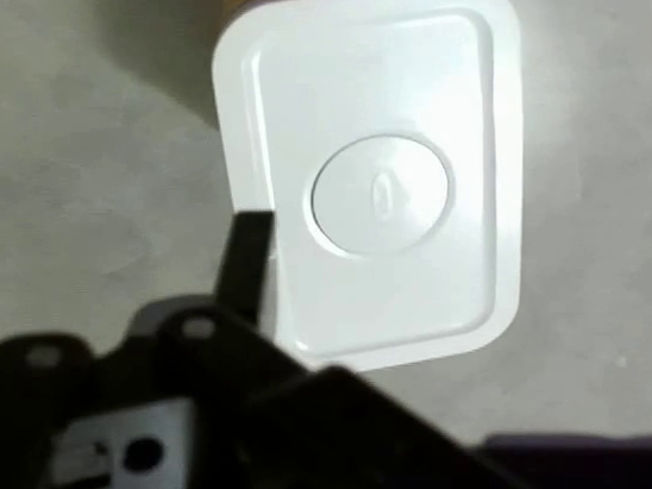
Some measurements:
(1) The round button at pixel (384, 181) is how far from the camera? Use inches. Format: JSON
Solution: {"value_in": 12.5}
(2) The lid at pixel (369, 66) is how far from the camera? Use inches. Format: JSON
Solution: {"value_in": 11.6}
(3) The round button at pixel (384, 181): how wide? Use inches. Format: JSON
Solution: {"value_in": 2.0}
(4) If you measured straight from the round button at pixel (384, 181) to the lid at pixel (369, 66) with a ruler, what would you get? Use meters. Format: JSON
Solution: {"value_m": 0.046}
